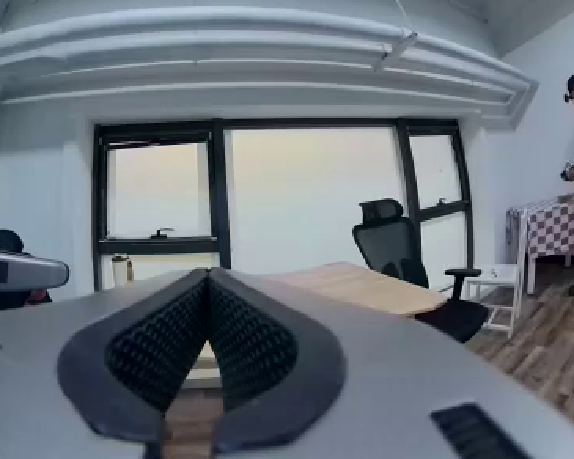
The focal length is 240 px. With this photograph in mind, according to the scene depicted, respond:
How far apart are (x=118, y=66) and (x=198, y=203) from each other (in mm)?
1024

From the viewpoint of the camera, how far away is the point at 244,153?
5.269ft

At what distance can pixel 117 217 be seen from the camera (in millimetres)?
1374

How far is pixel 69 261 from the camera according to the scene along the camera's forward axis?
106.6 centimetres

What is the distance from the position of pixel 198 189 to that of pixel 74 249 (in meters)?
0.90

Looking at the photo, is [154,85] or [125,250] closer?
[154,85]

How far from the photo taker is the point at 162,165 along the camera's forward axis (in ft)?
4.70

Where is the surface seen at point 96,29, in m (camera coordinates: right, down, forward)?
(-0.759, -0.814, 0.537)

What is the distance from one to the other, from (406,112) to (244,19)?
5.409 ft

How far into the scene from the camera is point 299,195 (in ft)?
5.84

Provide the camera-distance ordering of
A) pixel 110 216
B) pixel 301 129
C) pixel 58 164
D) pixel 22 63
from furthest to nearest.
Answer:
pixel 301 129 > pixel 110 216 > pixel 58 164 > pixel 22 63

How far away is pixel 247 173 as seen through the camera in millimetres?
1629

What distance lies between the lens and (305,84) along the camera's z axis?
1.41m

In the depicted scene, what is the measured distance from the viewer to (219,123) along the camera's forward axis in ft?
4.81

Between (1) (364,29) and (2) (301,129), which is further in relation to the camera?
(2) (301,129)

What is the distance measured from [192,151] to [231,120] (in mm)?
363

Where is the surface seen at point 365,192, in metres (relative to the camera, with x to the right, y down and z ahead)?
(0.644, -0.278, 1.986)

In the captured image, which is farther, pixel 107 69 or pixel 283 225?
pixel 283 225

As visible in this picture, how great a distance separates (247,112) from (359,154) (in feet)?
3.32

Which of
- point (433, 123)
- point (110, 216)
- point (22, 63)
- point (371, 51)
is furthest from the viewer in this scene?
point (433, 123)

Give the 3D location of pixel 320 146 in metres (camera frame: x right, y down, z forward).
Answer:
(0.275, -0.620, 1.812)

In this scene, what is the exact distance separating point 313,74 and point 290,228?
1.09 m

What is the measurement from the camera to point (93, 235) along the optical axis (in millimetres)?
1285
